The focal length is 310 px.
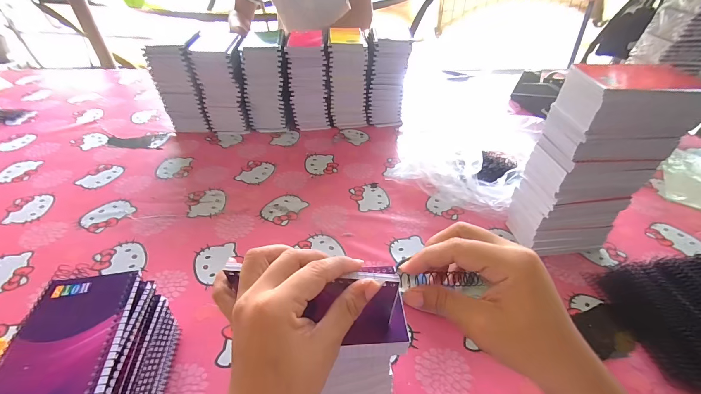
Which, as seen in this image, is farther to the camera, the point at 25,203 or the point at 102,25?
the point at 102,25

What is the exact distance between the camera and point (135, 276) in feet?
1.05

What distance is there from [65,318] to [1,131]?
2.732 ft

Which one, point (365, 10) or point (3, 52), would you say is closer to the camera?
point (365, 10)

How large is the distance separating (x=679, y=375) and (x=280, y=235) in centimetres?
56.8

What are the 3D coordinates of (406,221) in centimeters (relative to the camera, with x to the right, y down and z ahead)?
(10.3, 4.6, 57.2)

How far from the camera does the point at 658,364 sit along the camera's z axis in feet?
1.29

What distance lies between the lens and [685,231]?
1.961 ft

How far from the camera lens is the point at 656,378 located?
384mm

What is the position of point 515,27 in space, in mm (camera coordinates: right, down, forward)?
(906, -935, 1713)

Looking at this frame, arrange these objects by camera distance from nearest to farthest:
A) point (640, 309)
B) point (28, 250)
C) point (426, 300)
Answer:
point (426, 300) → point (640, 309) → point (28, 250)

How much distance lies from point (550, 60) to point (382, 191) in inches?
69.24

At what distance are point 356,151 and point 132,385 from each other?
0.59 metres

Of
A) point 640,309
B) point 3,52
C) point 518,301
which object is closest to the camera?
point 518,301

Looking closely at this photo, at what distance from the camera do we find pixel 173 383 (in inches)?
14.49

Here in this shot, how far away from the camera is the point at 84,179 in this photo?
0.65 metres

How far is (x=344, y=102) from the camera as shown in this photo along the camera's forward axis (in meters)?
0.80

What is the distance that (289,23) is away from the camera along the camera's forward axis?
112.8cm

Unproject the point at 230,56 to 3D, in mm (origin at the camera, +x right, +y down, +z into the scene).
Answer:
(-267, -311, 691)

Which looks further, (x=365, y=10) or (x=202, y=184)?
(x=365, y=10)

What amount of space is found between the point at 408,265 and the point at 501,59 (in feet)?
6.45

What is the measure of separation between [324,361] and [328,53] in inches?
26.77

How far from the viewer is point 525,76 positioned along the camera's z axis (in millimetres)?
960
